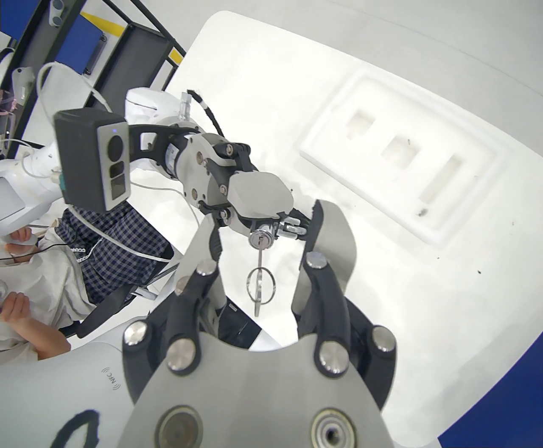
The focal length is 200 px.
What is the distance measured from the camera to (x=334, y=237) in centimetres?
9.6

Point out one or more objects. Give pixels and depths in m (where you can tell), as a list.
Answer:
- thin metal ring (261, 286)
- white foam tray (424, 231): 0.339 m

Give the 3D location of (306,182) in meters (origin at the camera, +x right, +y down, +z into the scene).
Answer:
(0.086, -0.069, 0.443)

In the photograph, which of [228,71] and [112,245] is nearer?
[228,71]

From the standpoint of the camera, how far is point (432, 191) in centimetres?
34.2

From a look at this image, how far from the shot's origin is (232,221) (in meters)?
0.19

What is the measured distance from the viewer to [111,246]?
63.6 cm

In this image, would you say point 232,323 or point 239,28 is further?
point 232,323

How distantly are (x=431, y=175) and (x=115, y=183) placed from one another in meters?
0.45

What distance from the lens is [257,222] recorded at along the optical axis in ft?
0.52

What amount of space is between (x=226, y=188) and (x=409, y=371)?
1.611 feet

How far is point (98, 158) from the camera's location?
132 millimetres

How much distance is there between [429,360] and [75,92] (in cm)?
265.3

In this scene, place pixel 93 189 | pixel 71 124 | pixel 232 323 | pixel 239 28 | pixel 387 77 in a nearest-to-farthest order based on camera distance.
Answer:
pixel 71 124 < pixel 93 189 < pixel 387 77 < pixel 239 28 < pixel 232 323

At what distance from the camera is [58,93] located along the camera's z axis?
171.0 centimetres

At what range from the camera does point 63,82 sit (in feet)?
5.53

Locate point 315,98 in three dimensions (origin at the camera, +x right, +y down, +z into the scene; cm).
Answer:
(10.8, -25.4, 43.8)

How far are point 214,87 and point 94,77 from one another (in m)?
1.75
